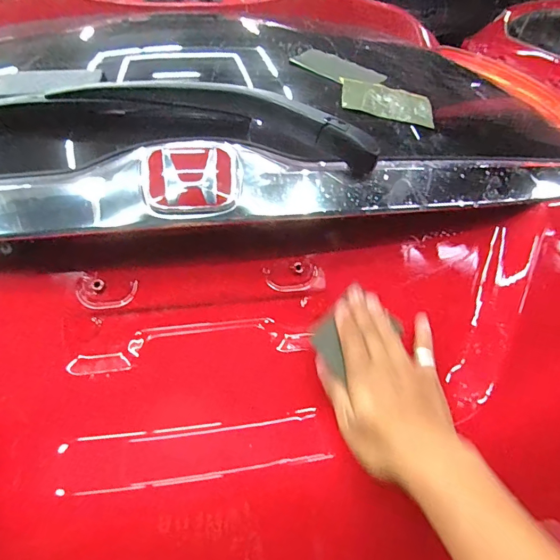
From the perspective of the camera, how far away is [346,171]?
450mm

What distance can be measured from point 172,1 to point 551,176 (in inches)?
26.83

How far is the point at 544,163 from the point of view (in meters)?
0.544

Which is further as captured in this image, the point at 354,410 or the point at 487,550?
the point at 354,410

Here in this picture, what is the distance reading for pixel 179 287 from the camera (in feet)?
1.453

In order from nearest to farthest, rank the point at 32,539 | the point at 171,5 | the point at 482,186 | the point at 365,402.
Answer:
1. the point at 365,402
2. the point at 32,539
3. the point at 482,186
4. the point at 171,5

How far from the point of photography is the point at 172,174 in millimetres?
411

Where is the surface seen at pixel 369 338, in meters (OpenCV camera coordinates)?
(0.089, 0.058, 0.416)

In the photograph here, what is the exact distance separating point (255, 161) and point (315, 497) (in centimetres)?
38.2

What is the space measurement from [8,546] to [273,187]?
436 millimetres

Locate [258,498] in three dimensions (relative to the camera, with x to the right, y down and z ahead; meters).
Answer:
(-0.024, 0.253, 0.486)

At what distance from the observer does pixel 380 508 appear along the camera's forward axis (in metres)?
0.464

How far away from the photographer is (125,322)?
430 millimetres

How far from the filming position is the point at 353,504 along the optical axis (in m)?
0.472

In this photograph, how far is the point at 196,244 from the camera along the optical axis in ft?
1.471

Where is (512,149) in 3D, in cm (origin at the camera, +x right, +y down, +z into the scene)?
(29.9, -16.8, 54.0)

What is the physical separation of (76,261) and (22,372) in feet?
0.411

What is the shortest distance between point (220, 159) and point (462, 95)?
15.23 inches

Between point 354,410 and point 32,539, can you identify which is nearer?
point 354,410

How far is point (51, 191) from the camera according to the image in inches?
18.82

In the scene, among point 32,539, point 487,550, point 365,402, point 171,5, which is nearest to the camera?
point 487,550

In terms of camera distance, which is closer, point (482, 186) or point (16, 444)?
point (16, 444)

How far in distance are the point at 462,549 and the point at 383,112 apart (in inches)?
18.03
